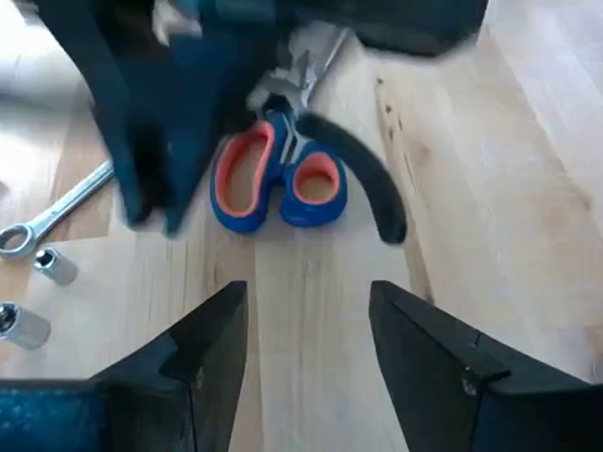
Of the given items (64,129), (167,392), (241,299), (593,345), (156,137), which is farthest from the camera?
(64,129)

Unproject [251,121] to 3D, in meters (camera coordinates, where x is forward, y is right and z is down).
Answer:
(0.226, -0.028, -0.058)

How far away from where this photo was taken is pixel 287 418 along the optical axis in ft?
0.587

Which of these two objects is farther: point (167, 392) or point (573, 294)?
point (573, 294)

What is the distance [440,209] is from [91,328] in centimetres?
19.7

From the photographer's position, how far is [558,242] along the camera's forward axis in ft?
0.698

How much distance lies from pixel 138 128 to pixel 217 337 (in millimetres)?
91

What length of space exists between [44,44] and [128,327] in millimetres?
276

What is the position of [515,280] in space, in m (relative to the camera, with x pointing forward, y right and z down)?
(0.204, 0.105, 0.027)

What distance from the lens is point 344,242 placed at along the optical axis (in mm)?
220

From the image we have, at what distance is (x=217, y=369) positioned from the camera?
0.231ft

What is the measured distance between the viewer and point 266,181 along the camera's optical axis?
0.744ft

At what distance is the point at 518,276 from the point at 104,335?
21.0 centimetres

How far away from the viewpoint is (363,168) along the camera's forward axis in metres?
0.221

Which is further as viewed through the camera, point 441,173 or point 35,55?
point 35,55

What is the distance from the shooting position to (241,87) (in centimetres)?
13.3

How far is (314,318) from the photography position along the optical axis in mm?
201

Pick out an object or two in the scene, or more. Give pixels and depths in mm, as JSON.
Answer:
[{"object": "silver wrench", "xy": [55, 215], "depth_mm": 238}]
